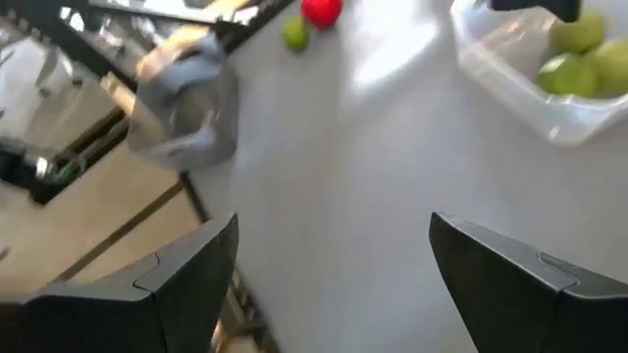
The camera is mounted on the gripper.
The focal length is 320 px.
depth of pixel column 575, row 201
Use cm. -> It's about 30.6 cm away.
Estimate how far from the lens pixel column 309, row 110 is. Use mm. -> Roughly 476 mm.
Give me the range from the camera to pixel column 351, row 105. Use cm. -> Estimated at 45.2 cm.
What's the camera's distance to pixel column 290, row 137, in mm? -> 465 mm, roughly.
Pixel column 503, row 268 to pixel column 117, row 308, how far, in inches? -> I'd say 3.1 in.
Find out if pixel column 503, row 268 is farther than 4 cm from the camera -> Yes
